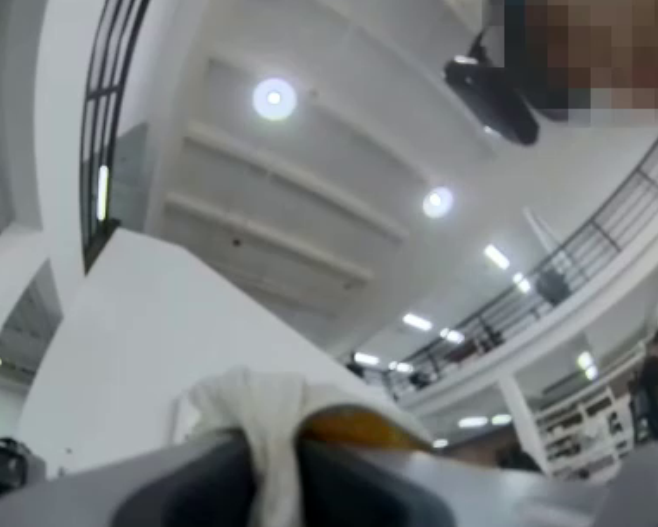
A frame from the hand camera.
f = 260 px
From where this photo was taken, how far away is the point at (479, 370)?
14.1 feet.
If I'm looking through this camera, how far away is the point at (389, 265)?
21.8 feet.
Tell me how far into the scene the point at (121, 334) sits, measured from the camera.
5.4 feet.
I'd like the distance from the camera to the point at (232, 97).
12.9 feet.
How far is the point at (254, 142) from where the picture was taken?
14.8 feet.
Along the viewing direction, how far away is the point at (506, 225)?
16.7 feet.
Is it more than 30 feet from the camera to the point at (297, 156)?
No.
